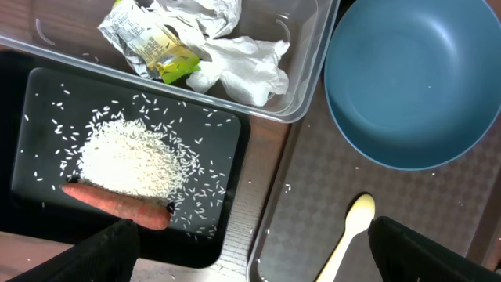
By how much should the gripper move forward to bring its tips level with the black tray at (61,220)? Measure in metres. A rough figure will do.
It's 0.16 m.
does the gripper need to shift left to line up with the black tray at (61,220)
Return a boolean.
True
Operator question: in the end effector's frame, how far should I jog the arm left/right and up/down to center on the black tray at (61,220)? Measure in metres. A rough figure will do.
It's 0.23 m to the left and 0.15 m down.
